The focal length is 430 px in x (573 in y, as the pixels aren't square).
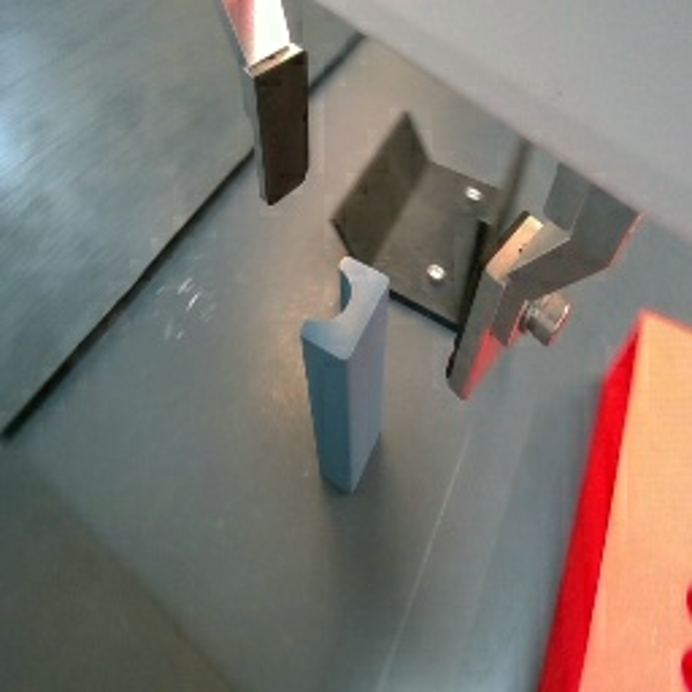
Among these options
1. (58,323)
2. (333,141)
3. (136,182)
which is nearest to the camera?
(58,323)

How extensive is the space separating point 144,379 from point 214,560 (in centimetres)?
11.1

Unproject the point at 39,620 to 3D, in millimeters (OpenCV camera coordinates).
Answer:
(-129, 88, 181)

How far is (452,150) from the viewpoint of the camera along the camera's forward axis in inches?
15.26

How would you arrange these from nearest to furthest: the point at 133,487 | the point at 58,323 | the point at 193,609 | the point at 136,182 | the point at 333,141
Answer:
the point at 193,609 < the point at 133,487 < the point at 58,323 < the point at 136,182 < the point at 333,141

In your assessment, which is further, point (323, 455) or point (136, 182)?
point (136, 182)

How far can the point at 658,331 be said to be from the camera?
0.740 ft

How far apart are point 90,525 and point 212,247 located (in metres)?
0.17

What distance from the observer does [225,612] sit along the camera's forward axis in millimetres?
218

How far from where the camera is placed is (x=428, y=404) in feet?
0.88

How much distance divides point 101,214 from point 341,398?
0.23 metres

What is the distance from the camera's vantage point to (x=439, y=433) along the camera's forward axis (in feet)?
0.85

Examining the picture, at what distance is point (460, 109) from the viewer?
41.8 cm

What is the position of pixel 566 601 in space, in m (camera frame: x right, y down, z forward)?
(0.108, 0.090, 0.199)

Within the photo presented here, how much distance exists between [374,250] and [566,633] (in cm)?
21.4

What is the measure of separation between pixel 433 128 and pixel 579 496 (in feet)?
0.92

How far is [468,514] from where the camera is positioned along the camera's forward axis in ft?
0.77

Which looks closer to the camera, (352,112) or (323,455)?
(323,455)

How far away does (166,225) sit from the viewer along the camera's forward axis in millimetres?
332

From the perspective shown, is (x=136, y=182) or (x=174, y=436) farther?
(x=136, y=182)

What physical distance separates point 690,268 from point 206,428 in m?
0.36

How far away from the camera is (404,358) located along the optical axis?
28.6 cm

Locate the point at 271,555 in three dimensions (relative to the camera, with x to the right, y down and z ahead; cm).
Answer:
(-3.6, 8.4, 23.0)
